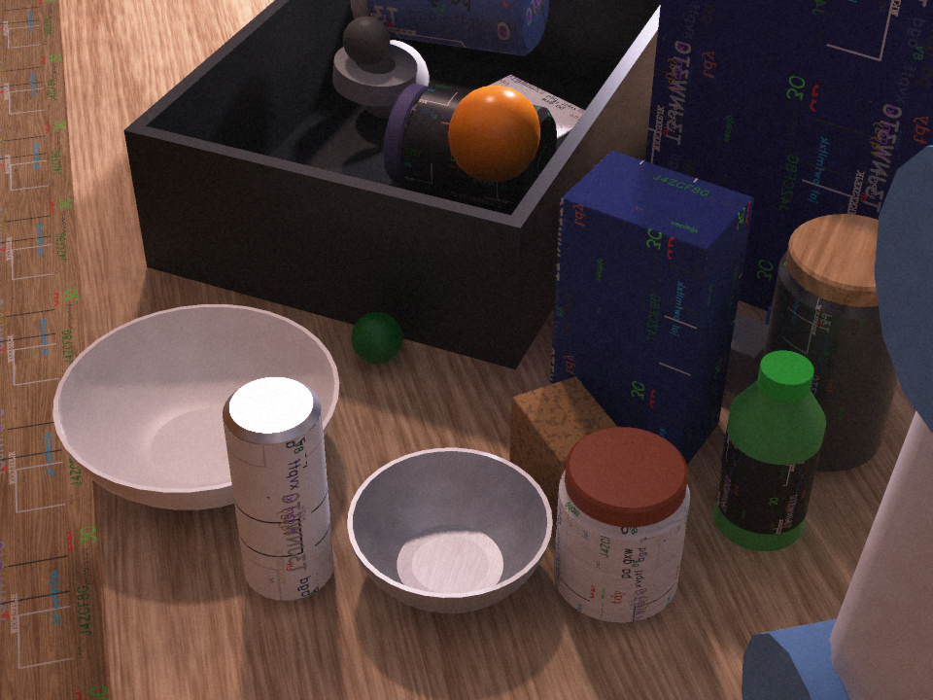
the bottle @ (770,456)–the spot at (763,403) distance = 3.1 cm
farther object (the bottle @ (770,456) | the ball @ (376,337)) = the ball
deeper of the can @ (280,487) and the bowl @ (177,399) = the bowl
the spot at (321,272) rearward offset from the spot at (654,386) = 13.8 cm
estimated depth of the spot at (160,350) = 98.2 cm
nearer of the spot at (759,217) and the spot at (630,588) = the spot at (630,588)
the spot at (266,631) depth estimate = 83.3 cm
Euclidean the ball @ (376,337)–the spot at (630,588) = 27.4 cm
